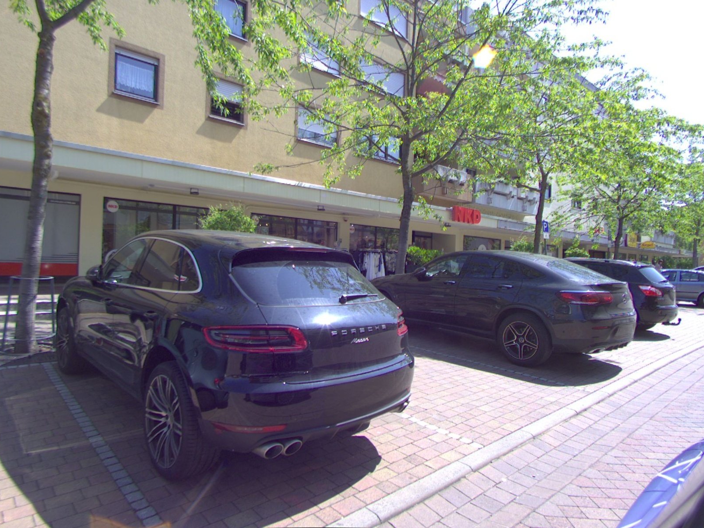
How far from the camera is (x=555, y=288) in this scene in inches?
245

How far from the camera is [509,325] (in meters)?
6.60

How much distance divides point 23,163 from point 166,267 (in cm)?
803

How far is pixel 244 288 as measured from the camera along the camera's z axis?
9.15 ft

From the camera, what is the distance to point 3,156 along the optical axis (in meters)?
8.05

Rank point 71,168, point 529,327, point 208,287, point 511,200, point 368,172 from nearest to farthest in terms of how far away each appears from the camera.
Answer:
1. point 208,287
2. point 529,327
3. point 71,168
4. point 368,172
5. point 511,200

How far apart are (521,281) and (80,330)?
18.8 feet

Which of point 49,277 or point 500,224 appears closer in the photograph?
point 49,277

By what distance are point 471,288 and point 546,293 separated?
119 centimetres

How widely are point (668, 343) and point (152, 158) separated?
1148 cm

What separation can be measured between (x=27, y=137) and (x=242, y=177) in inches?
193

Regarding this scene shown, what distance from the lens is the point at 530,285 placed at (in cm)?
641

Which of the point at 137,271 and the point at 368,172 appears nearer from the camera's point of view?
the point at 137,271

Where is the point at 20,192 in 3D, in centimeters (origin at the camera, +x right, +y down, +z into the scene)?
(-805, -168, 1003)

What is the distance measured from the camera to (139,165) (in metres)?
9.84

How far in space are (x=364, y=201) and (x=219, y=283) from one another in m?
12.3

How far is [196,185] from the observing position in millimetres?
10859

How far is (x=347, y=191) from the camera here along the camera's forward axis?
56.4 ft

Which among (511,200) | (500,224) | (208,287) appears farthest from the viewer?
(511,200)

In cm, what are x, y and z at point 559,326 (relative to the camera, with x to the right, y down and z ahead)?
(277, 81, 612)

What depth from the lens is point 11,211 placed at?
32.6ft

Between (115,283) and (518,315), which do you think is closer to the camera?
(115,283)

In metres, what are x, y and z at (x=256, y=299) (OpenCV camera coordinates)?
(-0.71, 0.25, 3.19)
